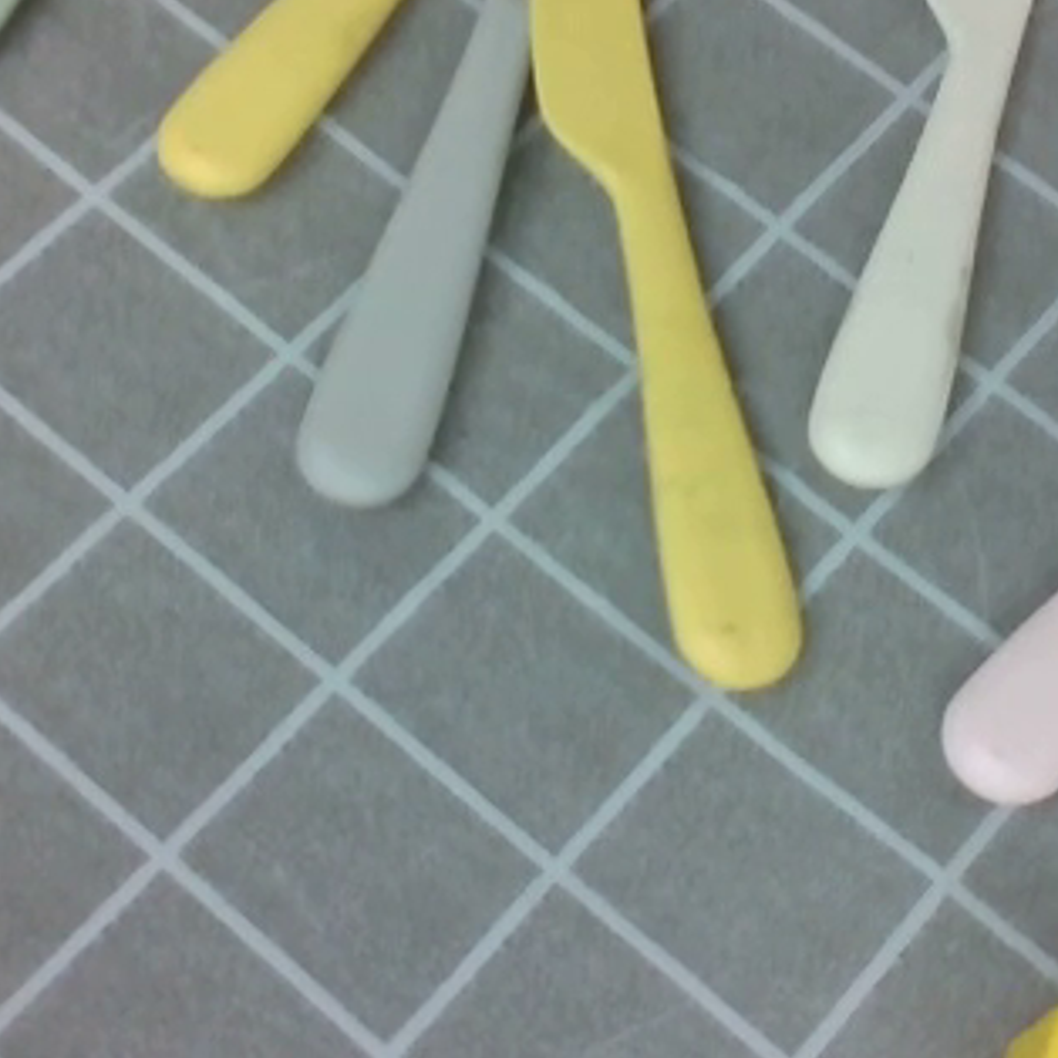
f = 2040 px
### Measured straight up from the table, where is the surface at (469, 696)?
approx. 0 millimetres

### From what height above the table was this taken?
approx. 314 millimetres

